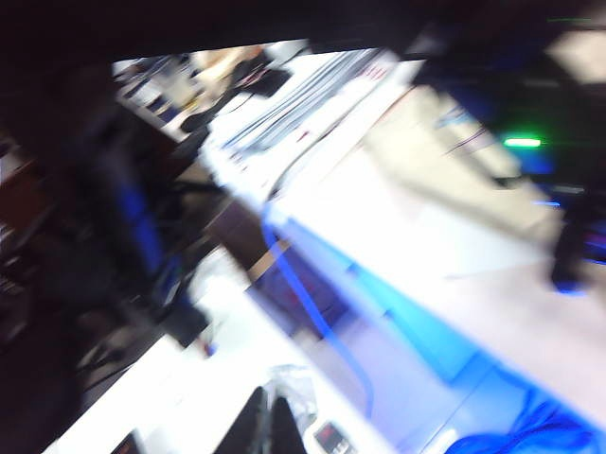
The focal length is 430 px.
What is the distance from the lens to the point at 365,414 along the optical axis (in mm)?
1208

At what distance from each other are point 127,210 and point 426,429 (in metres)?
0.993

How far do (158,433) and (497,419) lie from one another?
837 mm

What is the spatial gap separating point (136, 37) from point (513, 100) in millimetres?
207

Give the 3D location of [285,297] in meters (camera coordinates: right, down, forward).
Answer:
(-0.071, 0.223, 1.336)

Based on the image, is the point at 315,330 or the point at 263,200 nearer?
the point at 263,200

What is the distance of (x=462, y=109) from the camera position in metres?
0.236

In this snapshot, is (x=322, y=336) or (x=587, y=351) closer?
(x=587, y=351)

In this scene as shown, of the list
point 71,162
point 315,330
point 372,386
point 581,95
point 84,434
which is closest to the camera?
point 581,95

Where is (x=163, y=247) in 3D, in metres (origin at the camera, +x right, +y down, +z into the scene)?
(-0.168, 0.025, 0.499)

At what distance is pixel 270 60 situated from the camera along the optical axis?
91.5 centimetres

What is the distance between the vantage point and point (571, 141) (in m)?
0.224

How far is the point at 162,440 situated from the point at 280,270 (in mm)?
751

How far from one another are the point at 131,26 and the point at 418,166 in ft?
1.352

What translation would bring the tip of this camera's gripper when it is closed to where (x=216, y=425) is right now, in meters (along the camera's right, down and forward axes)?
(-0.095, 0.188, 0.391)

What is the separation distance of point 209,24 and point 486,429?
110.4cm

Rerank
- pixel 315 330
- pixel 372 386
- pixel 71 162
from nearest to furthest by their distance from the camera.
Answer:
1. pixel 71 162
2. pixel 372 386
3. pixel 315 330

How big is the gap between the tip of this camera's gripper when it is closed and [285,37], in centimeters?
18.7

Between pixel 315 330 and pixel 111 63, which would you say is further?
pixel 315 330

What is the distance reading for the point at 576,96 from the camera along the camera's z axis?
0.706 ft

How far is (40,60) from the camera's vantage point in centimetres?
27.2

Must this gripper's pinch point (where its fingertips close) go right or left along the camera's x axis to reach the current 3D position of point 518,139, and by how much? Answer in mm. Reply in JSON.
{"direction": "right", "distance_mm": 123}

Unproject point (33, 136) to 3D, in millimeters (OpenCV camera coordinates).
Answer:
(-194, -63, 306)

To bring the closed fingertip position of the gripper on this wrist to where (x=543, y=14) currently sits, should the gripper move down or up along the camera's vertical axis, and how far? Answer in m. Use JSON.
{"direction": "up", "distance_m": 0.130}

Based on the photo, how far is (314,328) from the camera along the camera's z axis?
147.1 cm

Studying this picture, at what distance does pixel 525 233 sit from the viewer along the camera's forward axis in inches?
16.83

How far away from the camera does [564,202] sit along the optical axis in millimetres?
245
